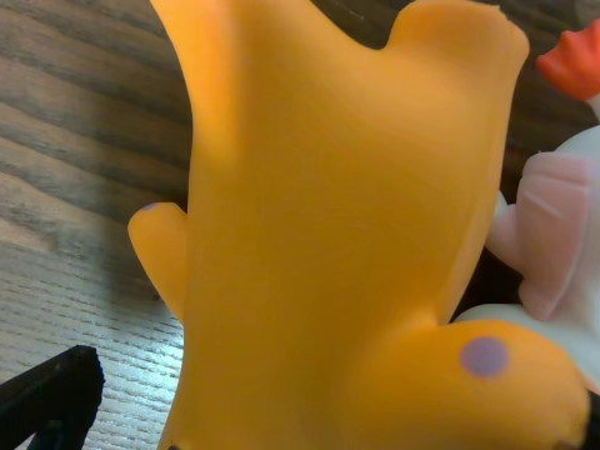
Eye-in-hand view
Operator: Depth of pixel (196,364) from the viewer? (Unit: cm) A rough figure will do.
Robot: approx. 8 cm
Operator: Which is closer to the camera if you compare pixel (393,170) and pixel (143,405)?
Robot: pixel (393,170)
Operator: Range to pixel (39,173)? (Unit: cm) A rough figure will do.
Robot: approx. 12 cm
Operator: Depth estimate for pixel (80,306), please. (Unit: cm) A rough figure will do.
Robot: approx. 12 cm
